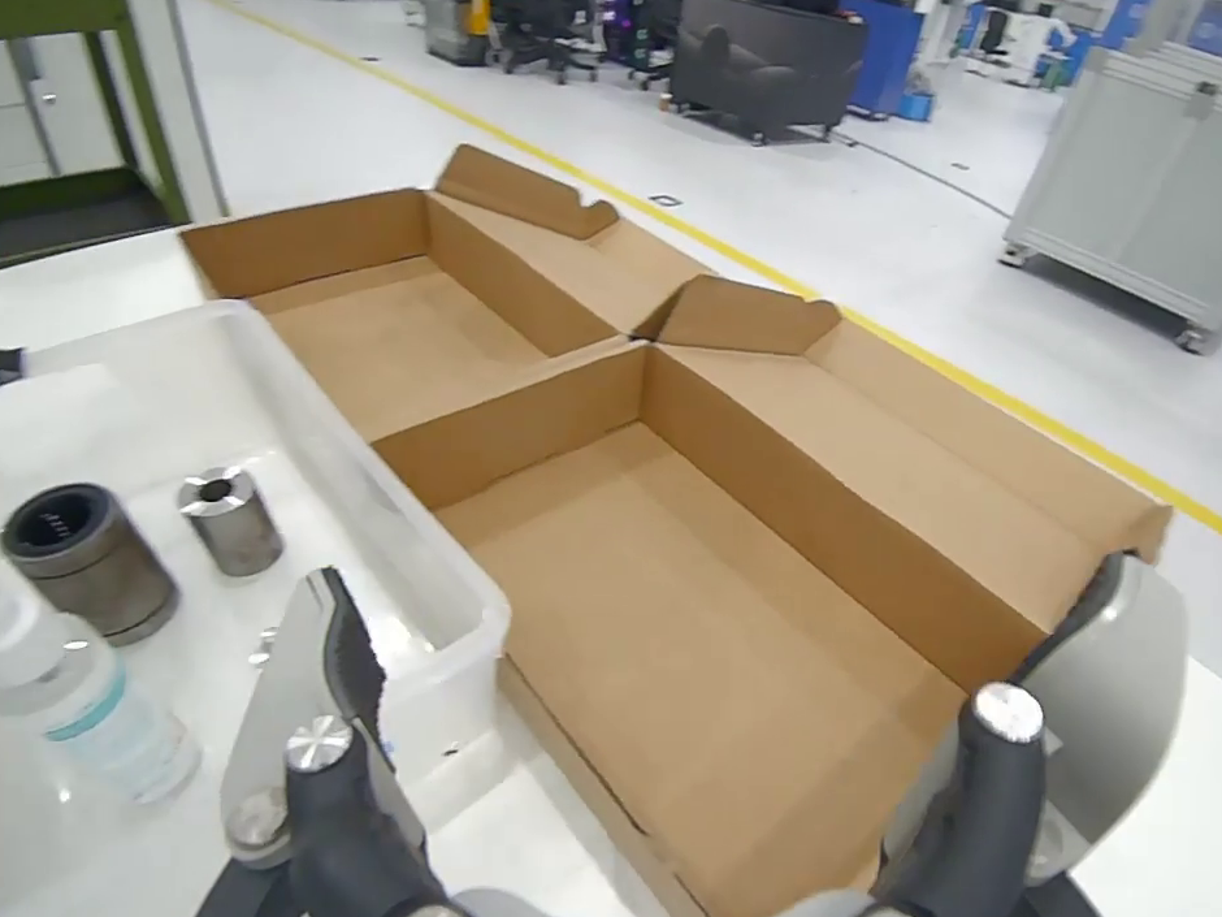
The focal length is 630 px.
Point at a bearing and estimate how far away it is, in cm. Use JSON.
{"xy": [89, 563], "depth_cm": 28.1}
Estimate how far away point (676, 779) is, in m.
0.310
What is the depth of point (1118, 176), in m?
2.355
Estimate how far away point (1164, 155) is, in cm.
222.1
